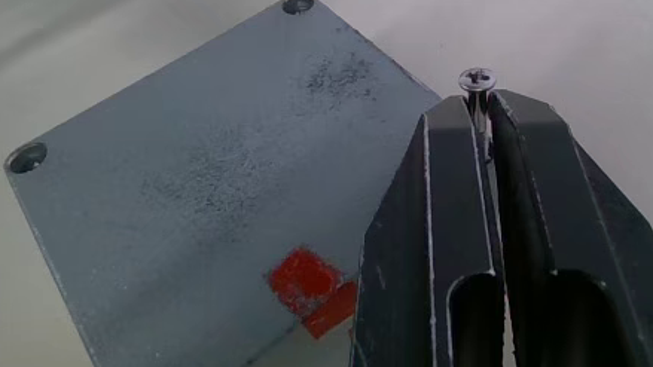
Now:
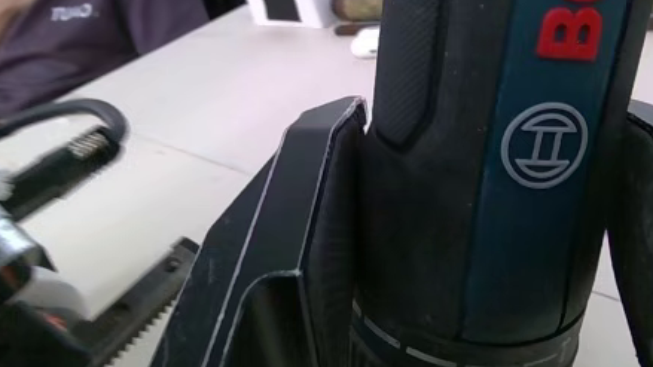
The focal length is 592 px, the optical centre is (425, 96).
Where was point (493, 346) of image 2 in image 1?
moved
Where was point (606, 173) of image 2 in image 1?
on the gripper
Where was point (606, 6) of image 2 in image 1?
moved
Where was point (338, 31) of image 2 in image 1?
out of view
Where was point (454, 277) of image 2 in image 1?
moved
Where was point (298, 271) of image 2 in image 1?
on the gripper
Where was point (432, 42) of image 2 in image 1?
moved
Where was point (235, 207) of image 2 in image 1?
on the gripper
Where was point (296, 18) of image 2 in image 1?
out of view
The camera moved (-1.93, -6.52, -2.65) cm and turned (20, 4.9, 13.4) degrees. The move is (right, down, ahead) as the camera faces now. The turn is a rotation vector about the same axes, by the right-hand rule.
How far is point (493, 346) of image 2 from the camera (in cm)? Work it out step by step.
Same point in image 1: it moved, so can't triangulate
Depth ≈ 8.0 cm
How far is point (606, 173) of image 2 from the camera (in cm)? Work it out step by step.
Same point in image 1: it moves with the camera, so can't triangulate
Depth ≈ 7.6 cm
